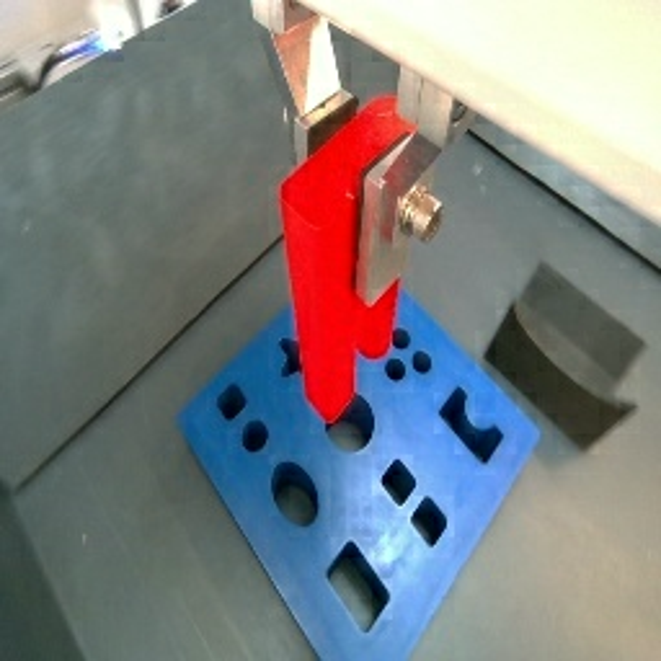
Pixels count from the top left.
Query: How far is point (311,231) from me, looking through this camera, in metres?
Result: Around 0.121 m.
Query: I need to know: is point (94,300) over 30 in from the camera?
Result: No.
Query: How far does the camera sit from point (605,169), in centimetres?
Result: Around 6.3 cm.
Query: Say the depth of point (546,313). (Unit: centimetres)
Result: Around 45.2 cm.
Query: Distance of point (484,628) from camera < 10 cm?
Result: No.
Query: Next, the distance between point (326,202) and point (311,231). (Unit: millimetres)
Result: Around 9 mm.
